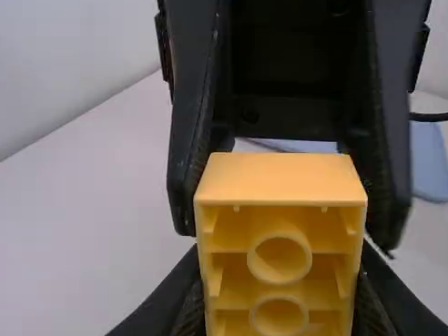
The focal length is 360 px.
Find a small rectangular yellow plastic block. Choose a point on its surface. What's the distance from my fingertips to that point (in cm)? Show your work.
Where the fingertips would meet: at (279, 251), depth: about 9.5 cm
Small rectangular yellow plastic block: at (280, 217), depth: about 7.1 cm
Ahead = object depth - fingertip depth = 7.1 - 9.5 = -2.4 cm
Right of the fingertips: about 0.0 cm
Down from the fingertips: about -1.6 cm
Total distance = sqrt(ahead^2 + right^2 + down^2) = sqrt((-2.4)^2 + 0.0^2 + (-1.6)^2) = 2.9 cm
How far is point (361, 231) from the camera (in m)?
0.072
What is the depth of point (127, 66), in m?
0.661
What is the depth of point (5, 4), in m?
0.408
